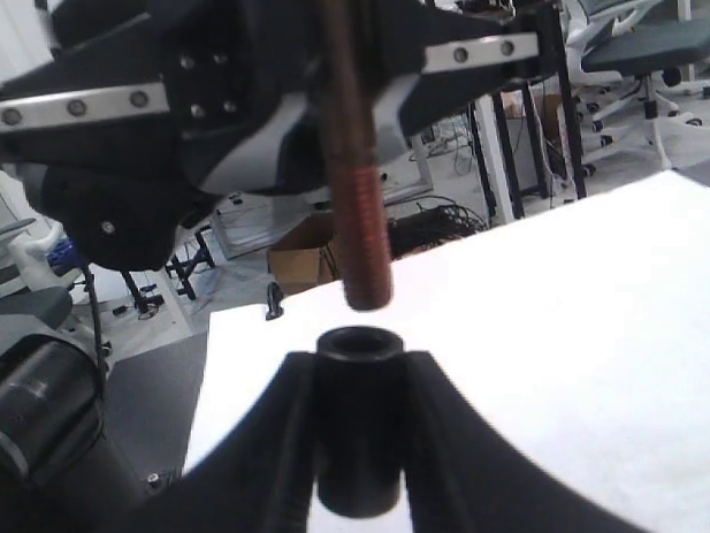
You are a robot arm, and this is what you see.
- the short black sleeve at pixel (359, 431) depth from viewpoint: 0.11 metres
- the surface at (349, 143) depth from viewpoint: 0.10 metres
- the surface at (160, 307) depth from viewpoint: 2.53 metres
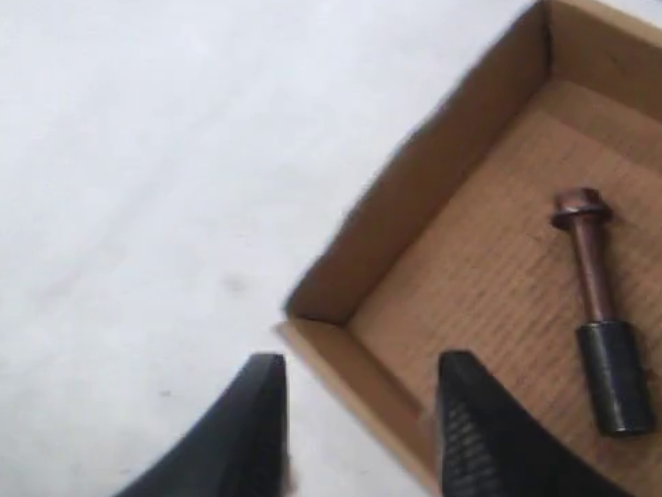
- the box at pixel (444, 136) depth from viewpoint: 0.24 metres
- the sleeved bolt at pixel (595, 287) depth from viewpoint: 0.22 metres
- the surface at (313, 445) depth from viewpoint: 0.26 metres
